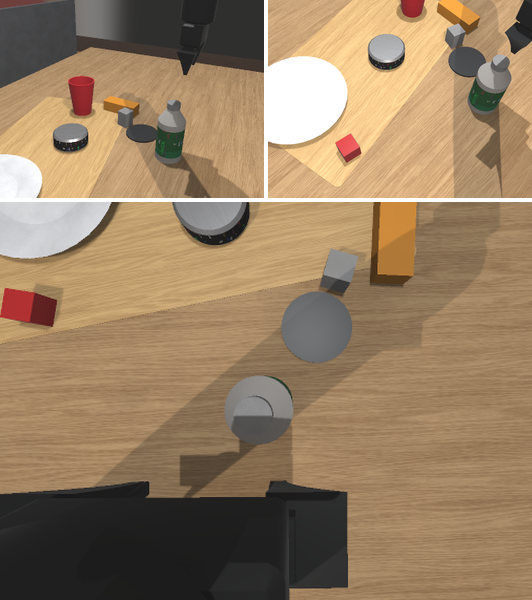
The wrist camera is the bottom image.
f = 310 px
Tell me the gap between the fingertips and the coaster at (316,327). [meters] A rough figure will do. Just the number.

0.26

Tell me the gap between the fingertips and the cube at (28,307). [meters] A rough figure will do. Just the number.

0.34

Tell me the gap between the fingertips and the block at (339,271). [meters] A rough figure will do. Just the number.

0.27

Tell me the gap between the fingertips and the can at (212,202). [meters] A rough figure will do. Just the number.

0.32

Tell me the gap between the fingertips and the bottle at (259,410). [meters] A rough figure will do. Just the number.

0.09

